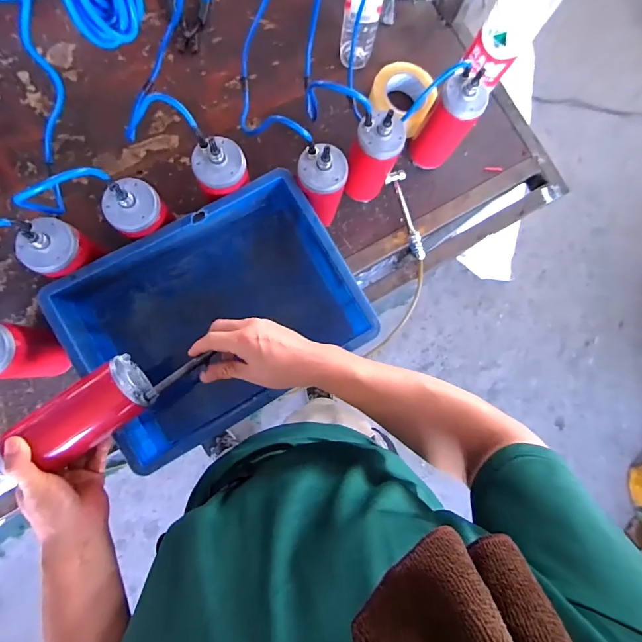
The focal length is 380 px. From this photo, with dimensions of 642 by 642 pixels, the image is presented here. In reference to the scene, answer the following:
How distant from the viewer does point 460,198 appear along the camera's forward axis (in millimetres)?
753

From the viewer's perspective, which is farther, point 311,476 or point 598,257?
point 598,257

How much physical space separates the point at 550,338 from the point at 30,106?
177.2cm

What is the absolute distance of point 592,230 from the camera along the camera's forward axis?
5.367 feet

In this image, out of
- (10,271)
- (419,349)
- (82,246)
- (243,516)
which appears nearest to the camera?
(243,516)

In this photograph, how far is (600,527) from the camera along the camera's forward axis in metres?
0.259

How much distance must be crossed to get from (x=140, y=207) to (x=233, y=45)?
0.451 metres

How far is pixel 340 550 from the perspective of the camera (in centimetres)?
27.3

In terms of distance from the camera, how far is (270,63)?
0.762 meters

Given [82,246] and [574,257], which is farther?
[574,257]

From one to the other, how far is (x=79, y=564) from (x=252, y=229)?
0.510 metres

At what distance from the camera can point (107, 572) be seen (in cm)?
42.6

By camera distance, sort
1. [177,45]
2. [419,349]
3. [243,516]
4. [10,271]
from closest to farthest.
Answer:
[243,516] < [10,271] < [177,45] < [419,349]

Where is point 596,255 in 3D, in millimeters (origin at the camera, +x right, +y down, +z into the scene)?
(1187, -281, 1624)

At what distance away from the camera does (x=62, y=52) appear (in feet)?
2.322

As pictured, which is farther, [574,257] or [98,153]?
[574,257]

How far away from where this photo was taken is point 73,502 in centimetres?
43.2

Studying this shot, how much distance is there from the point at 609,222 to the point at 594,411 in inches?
32.37

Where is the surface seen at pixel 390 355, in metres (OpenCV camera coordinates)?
(0.276, 0.138, 1.493)

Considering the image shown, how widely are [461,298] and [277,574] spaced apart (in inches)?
56.55

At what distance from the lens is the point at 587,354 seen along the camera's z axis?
61.75 inches

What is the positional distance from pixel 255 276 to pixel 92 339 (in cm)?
28.0

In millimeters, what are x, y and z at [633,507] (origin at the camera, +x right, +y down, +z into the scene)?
(1257, 751, 1515)
